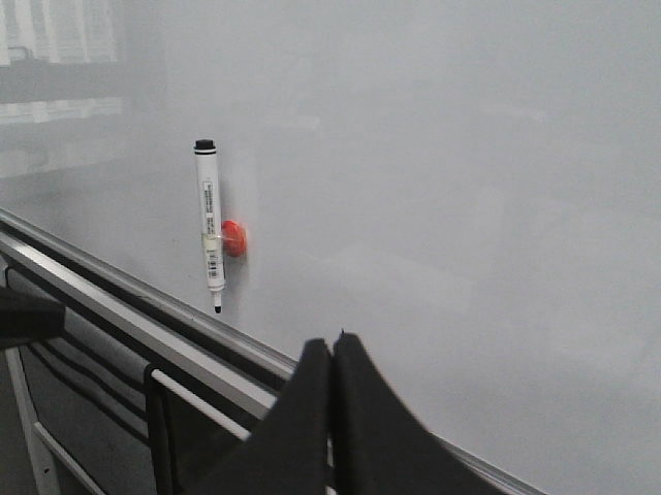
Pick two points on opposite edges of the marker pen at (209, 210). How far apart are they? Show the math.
Real size ≈ 13.6 cm
Edges: (204, 139), (217, 313)
Apparent size = √((217 − 204)² + (313 − 139)²) = 174 px
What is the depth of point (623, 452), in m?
0.246
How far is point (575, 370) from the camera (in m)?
0.251
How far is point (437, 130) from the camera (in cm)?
26.5
